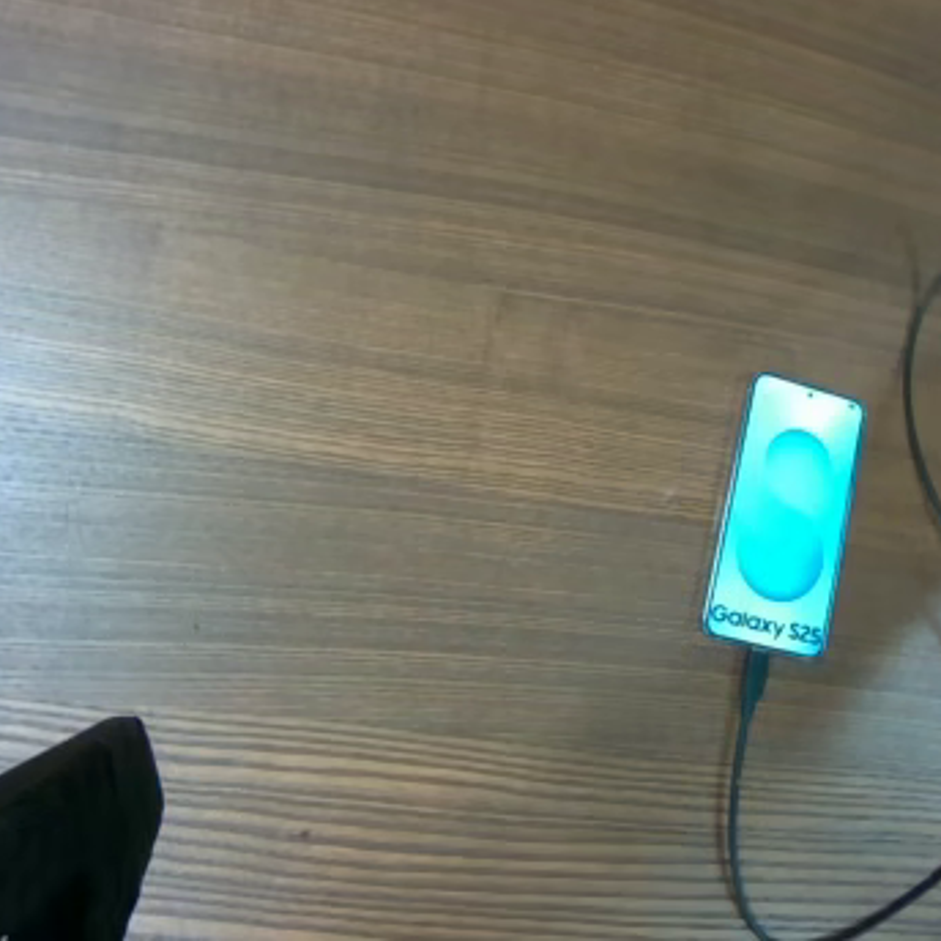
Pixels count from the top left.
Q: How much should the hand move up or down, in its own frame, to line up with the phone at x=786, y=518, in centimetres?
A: 17.3 down
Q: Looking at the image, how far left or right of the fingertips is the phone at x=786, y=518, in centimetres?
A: 10.3 right
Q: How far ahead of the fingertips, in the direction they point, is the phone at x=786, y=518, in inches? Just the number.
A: 13.6
